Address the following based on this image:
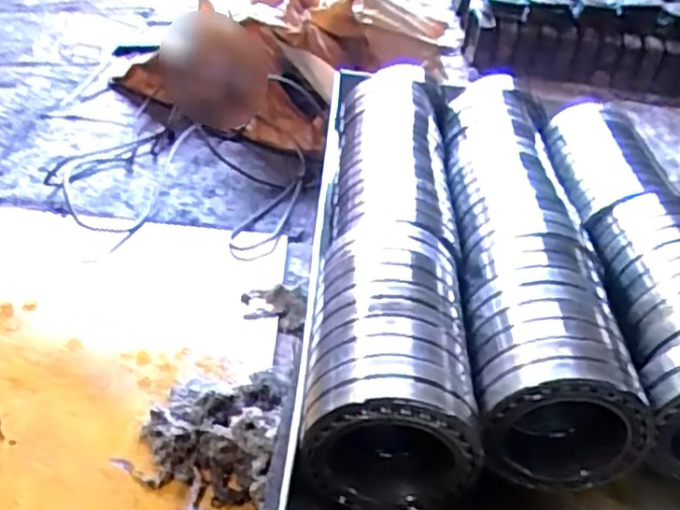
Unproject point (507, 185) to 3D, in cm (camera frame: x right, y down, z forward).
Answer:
(28.7, -11.9, 122.1)

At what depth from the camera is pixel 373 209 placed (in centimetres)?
109.2

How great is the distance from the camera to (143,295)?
55.14 inches

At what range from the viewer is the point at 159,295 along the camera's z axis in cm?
138.5

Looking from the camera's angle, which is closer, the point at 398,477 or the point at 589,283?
the point at 398,477

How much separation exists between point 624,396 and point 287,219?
922mm

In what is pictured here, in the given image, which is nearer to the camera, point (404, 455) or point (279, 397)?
point (404, 455)

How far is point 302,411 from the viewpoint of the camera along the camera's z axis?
82.8 cm

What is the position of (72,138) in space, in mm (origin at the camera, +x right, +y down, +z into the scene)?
(-793, -345, 2071)

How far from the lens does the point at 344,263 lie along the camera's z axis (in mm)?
1002

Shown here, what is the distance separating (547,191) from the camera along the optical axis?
1.177m

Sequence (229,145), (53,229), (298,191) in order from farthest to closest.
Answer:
(229,145)
(298,191)
(53,229)

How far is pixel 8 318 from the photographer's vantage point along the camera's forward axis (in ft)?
4.298

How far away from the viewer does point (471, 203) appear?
1.209 meters

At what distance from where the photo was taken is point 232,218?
64.67 inches

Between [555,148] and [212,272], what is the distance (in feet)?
2.435

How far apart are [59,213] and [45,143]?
513 millimetres

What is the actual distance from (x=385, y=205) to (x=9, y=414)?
0.667 meters

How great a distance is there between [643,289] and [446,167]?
1.469 feet

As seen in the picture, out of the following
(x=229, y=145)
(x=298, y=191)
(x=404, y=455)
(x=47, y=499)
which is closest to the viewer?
(x=404, y=455)

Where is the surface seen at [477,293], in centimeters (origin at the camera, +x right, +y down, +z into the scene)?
(19.1, 5.4, 98.8)

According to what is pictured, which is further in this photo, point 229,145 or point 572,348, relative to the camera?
point 229,145

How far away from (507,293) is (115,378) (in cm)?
64.6
